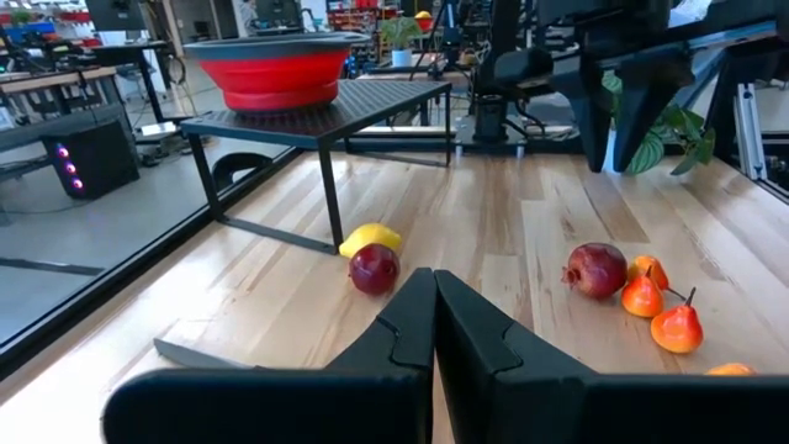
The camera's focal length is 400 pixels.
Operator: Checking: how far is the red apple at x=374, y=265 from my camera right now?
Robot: 0.368 metres
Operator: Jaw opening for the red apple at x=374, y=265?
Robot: 0.047 metres
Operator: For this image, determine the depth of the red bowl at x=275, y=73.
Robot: 0.426 metres
